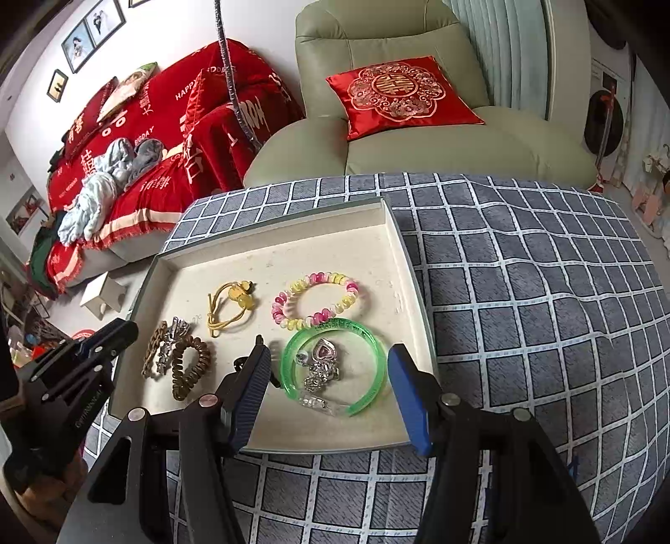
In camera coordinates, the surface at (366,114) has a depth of 0.61 meters.
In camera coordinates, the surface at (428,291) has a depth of 0.21 meters.
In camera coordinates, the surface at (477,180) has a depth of 0.27 meters.
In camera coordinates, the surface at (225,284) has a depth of 0.26 meters.
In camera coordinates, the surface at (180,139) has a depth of 1.08 meters.
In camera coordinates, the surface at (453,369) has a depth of 0.16 meters.
